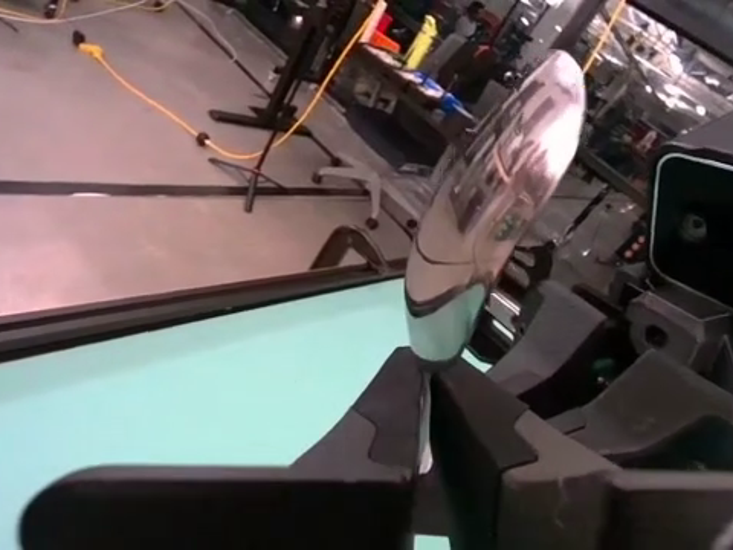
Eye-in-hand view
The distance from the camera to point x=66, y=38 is 2.8 meters.
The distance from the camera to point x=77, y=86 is 2.5 meters.
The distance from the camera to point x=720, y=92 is 3.4 meters.
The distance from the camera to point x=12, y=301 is 1.4 meters.
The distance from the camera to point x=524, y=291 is 0.2 meters.
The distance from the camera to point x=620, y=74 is 3.6 meters.
